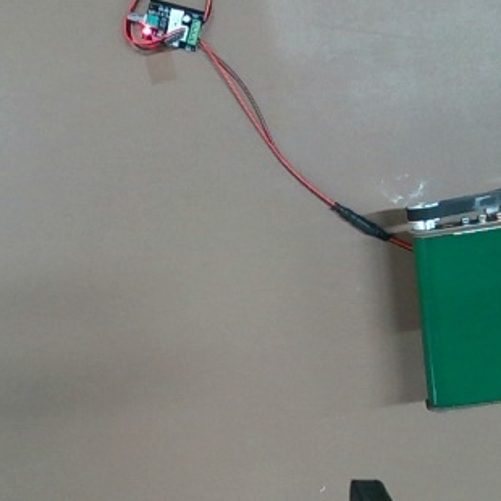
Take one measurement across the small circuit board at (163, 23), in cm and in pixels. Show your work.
True size ≈ 4.9 cm
Edge pixels: (144, 18), (199, 32)
Apparent size = √((199 - 144)² + (32 - 18)²) = 57 px
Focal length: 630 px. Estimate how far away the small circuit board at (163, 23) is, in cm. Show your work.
Distance = focal length · true size / apparent size = 630 · 4.9 / 57 = 54.2 cm
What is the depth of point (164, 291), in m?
0.59
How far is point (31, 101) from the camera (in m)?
0.57
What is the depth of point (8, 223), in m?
0.59
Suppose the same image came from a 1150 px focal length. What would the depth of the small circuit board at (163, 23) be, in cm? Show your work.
Distance = focal length · true size / apparent size = 1150 · 4.9 / 57 = 98.9 cm
